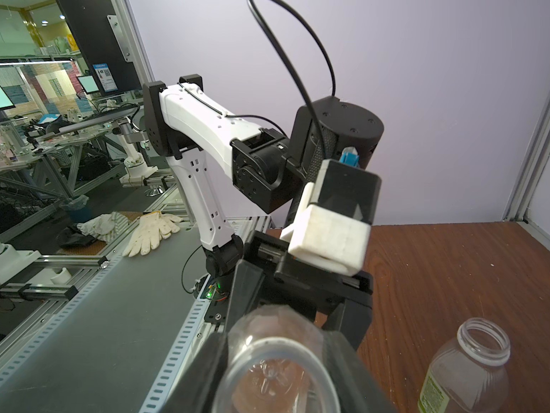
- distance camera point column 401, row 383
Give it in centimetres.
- ~39.9 cm.
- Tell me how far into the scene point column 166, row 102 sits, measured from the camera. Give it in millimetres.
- ~354 mm.
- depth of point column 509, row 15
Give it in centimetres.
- ~51.0 cm.
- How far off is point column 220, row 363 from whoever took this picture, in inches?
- ~3.1 in.
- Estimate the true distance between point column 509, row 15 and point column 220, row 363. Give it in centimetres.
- ~77.4 cm.
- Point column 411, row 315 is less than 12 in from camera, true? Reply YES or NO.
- NO.
